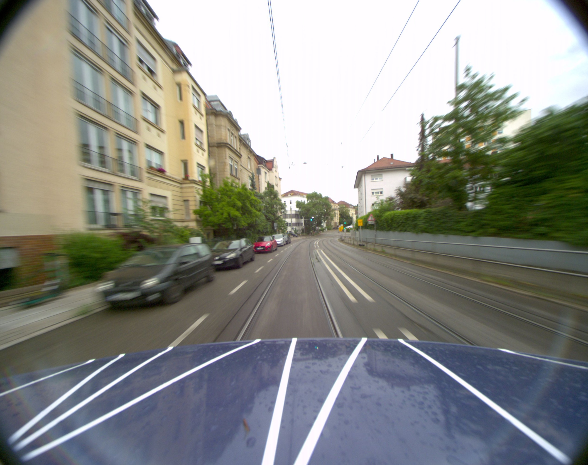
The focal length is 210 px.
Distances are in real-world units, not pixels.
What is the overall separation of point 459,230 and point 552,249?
3928 millimetres

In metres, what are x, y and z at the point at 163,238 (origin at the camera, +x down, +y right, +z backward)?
(0.23, -7.24, -11.37)

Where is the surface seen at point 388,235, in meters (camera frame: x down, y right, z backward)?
(0.06, 8.65, -19.20)

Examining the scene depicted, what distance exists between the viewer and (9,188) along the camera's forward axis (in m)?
7.67

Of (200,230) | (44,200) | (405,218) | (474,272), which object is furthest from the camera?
(200,230)

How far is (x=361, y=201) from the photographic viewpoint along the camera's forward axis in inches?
1955

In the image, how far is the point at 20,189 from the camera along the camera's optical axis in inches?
314

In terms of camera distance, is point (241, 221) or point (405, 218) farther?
point (241, 221)

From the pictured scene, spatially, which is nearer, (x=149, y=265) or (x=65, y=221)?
(x=149, y=265)

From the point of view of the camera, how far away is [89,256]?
733 cm

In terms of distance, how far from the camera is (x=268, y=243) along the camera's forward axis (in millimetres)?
17710

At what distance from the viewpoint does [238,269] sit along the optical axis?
32.2 ft

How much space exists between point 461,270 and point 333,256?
7.28 m

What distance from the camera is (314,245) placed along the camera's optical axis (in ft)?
79.3

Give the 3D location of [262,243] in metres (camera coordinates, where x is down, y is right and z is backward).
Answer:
(0.76, -2.85, -17.78)

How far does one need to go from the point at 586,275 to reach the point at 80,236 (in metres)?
16.4

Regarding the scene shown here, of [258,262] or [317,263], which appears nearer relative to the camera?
[317,263]

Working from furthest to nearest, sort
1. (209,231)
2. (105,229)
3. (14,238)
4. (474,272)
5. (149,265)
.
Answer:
1. (209,231)
2. (105,229)
3. (14,238)
4. (474,272)
5. (149,265)

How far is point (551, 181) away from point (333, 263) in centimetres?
798

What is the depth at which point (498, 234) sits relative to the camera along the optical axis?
823 centimetres

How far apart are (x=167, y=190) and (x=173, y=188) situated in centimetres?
88

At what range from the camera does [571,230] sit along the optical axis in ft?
19.6

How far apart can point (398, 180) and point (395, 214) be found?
26524 millimetres
